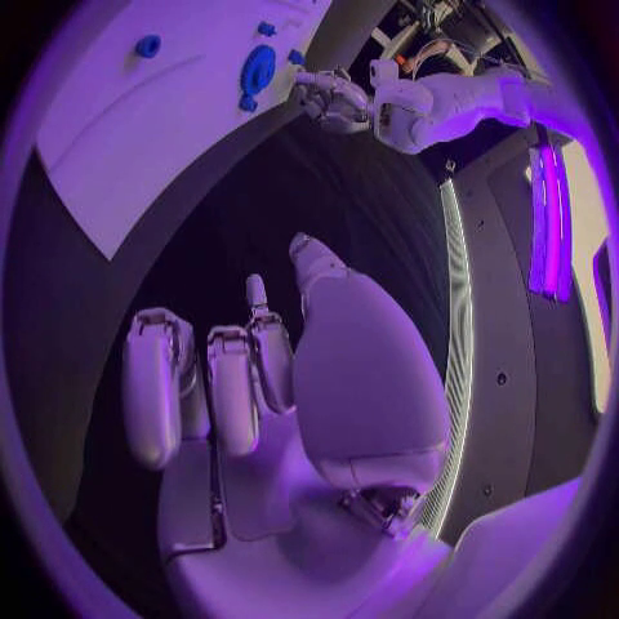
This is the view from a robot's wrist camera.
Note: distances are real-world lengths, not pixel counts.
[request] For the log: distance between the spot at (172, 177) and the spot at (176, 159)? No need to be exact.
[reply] 2cm.
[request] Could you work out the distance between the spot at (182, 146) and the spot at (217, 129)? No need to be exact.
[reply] 6cm.
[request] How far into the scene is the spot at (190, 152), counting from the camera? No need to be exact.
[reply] 15cm.
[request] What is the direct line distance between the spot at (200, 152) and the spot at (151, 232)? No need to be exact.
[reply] 10cm.
